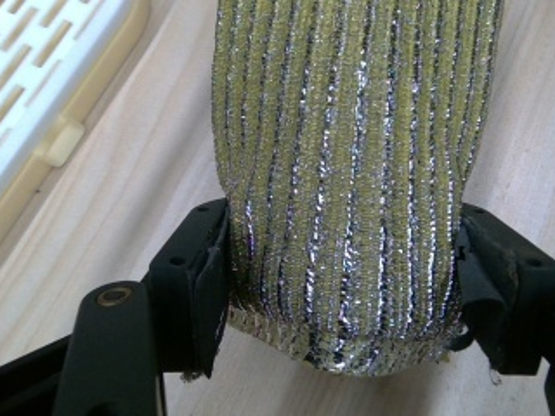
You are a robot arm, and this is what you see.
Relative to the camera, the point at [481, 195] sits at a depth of 124 mm.
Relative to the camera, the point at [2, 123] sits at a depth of 149 mm.
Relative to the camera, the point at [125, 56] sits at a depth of 161 mm.
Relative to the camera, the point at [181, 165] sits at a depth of 145 mm.
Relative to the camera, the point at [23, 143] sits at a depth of 141 mm.
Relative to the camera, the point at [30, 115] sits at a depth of 144 mm.
